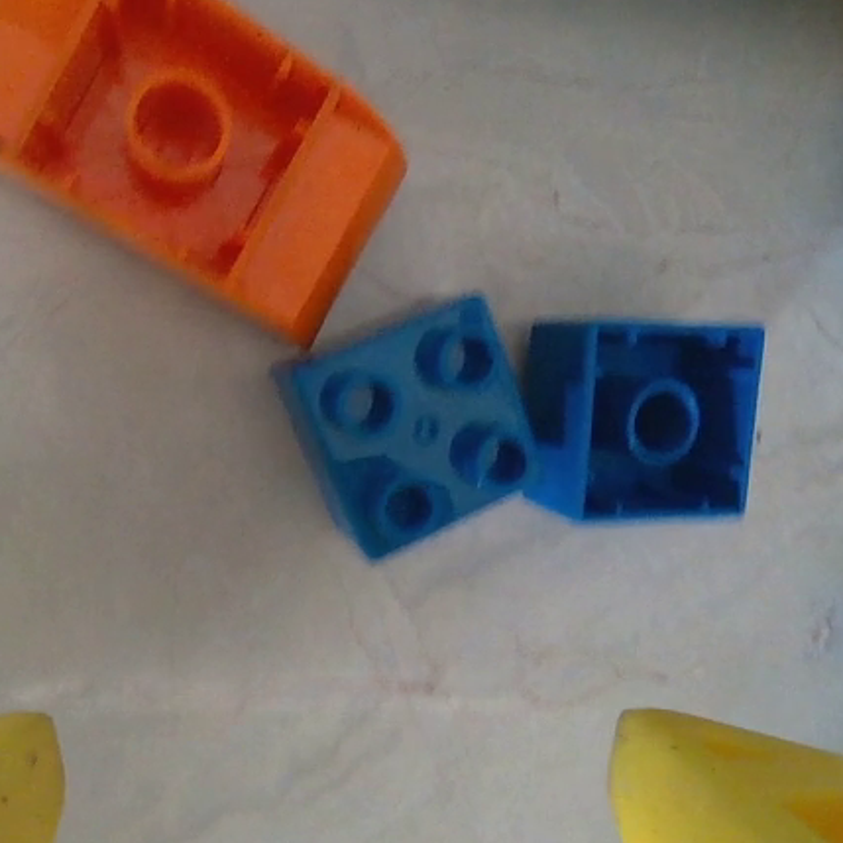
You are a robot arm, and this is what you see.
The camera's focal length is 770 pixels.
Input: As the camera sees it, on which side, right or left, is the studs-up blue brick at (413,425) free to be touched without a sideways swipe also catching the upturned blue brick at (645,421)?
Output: left
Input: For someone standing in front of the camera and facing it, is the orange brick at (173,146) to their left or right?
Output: right
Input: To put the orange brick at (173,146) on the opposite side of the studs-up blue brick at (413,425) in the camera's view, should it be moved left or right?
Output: right
